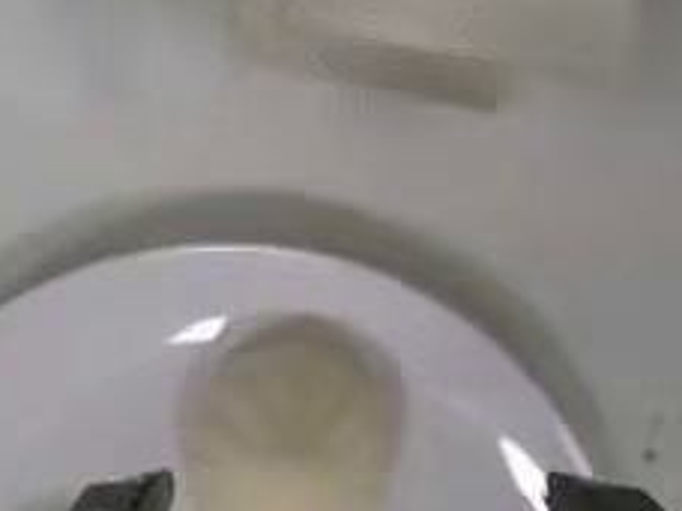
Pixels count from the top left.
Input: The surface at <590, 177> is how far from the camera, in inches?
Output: 15.6 inches
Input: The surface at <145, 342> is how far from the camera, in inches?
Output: 13.7 inches
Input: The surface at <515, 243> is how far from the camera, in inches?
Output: 15.2 inches
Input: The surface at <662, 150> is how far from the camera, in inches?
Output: 15.8 inches
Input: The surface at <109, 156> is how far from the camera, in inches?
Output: 14.4 inches
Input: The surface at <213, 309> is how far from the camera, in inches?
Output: 13.8 inches
